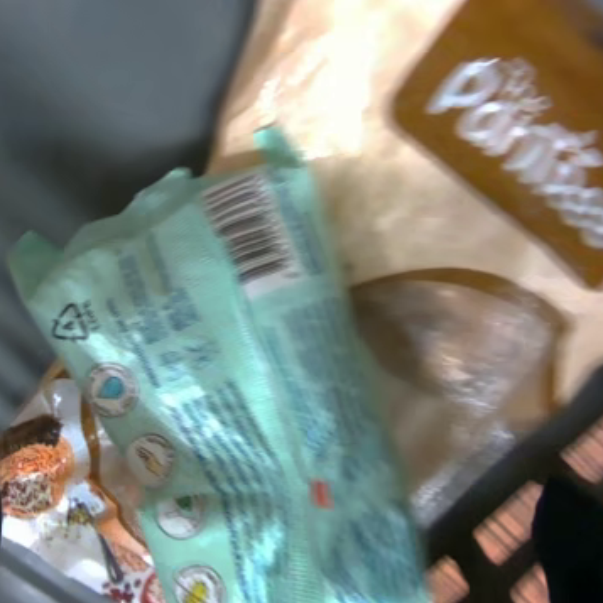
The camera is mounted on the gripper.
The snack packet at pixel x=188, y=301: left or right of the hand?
Left
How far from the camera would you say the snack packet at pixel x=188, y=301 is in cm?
~11.8 cm
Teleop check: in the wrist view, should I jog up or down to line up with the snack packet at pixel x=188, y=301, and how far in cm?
Up by 2.1 cm
